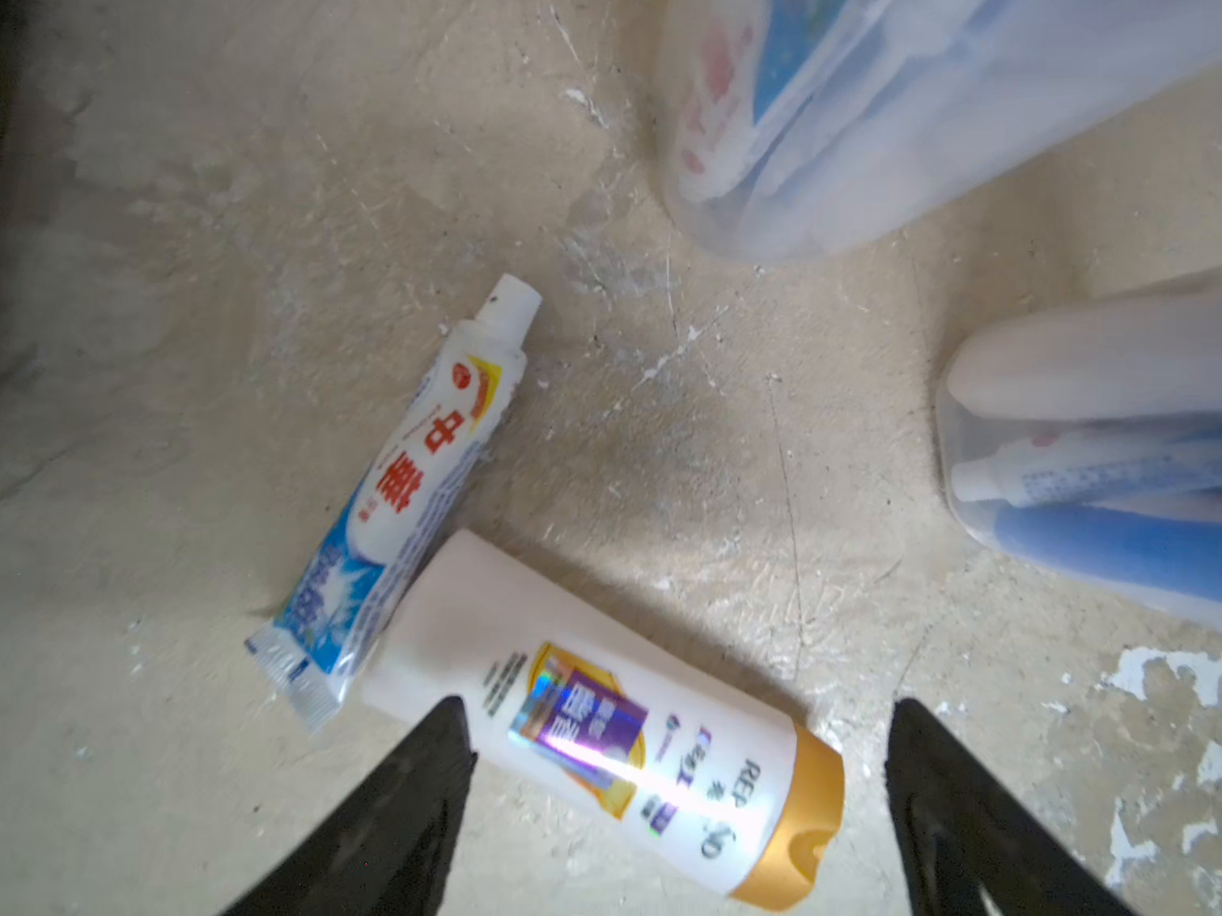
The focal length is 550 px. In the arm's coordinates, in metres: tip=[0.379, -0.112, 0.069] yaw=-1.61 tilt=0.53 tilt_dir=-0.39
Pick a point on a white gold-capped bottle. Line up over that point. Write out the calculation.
White gold-capped bottle: at (604, 719)
Going straight down, the gripper lands at: (646, 646)
Gap right in the image ≈ -0.012 m
Gap up in the image ≈ -0.012 m
Image right, in the arm's axes = (cos(yaw), sin(yaw)) = (cos(-1.61), sin(-1.61)) = (-0.039, -0.999)
Image up, in the arm's axes = (-sin(yaw), cos(yaw)) = (0.999, -0.039)
Move = gap right × image right + gap up × image up = -0.012 × (-0.039, -0.999) + (-0.012) × (0.999, -0.039) = (-0.012, 0.012) m
New position = tip + move = (0.379, -0.112) + (-0.012, 0.012) = (0.367, -0.100) m
Distance to move = √((-0.012)² + 0.012²) = 0.017 m
Lined up to begin with (within 0.02 m)? 0.017 < 0.02, so yes
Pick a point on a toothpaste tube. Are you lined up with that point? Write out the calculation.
Toothpaste tube: at (402, 501)
Going straight down, the gripper lands at: (646, 646)
Gap right in the image ≈ -0.055 m
Gap up in the image ≈ 0.036 m
Image right, in the arm's axes = (cos(yaw), sin(yaw)) = (cos(-1.61), sin(-1.61)) = (-0.039, -0.999)
Image up, in the arm's axes = (-sin(yaw), cos(yaw)) = (0.999, -0.039)
Move = gap right × image right + gap up × image up = -0.055 × (-0.039, -0.999) + 0.036 × (0.999, -0.039) = (0.038, 0.054) m
New position = tip + move = (0.379, -0.112) + (0.038, 0.054) = (0.417, -0.058) m
Distance to move = √(0.038² + 0.054²) = 0.066 m
Lined up (within 0.02 m)? 0.066 ≥ 0.02, so no
